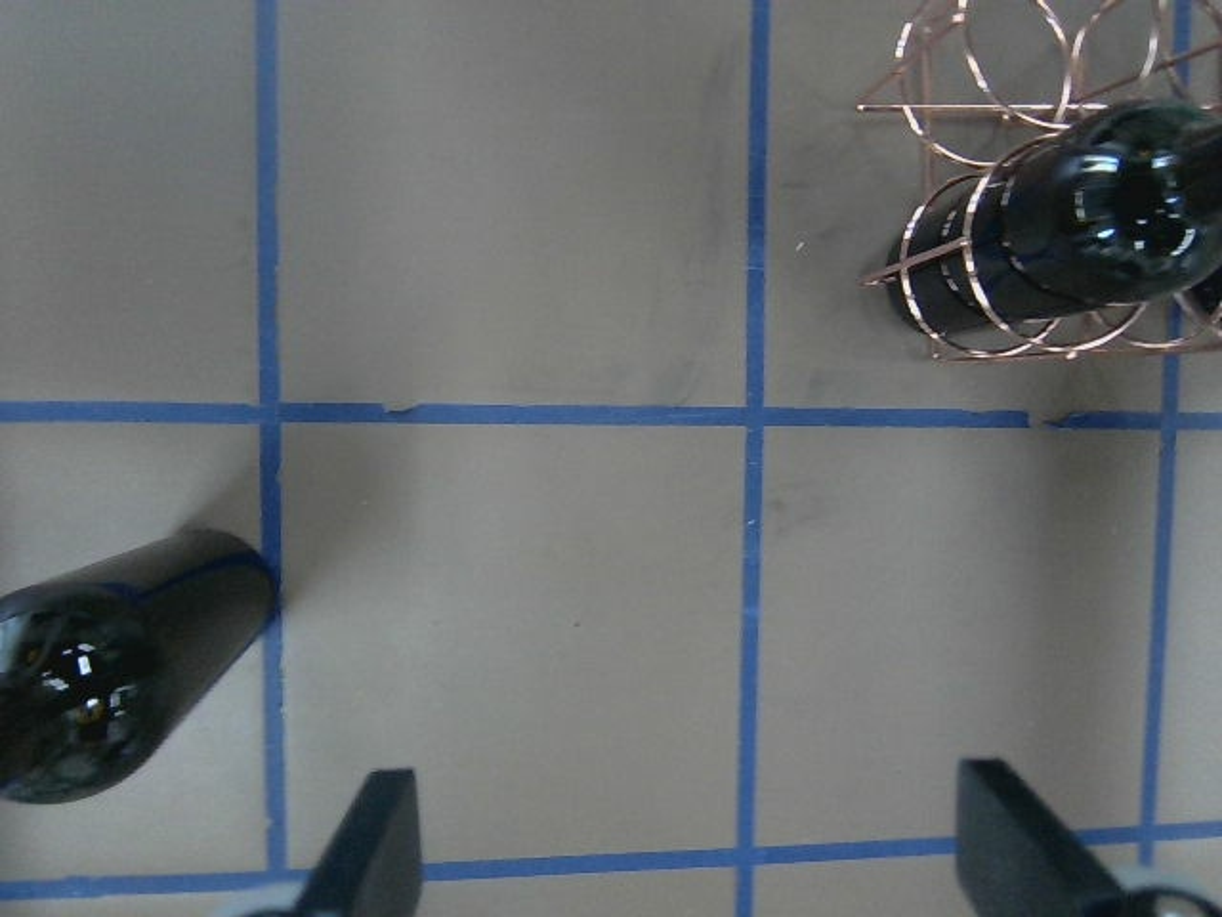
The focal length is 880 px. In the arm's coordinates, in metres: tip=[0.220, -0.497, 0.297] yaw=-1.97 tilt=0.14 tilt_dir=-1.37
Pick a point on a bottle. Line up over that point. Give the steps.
Bottle: pixel (111, 644)
Going straight down, the gripper lands at: (576, 562)
Offset right in the picture: about -0.160 m
Offset up in the picture: about 0.001 m
Picture right, in the arm's axes = (cos(yaw), sin(yaw)) = (cos(-1.97), sin(-1.97)) = (-0.389, -0.921)
Picture up, in the arm's axes = (-sin(yaw), cos(yaw)) = (0.921, -0.389)
Move = offset right * picture right + offset up * picture up = -0.160 * (-0.389, -0.921) + 0.001 * (0.921, -0.389) = (0.063, 0.147) m
Target = tip + move = (0.220, -0.497) + (0.063, 0.147) = (0.283, -0.350) m
Distance to move = sqrt(0.063^2 + 0.147^2) = 0.160 m
Lined up before moving (within 0.02 m)? 0.160 >= 0.02, so no
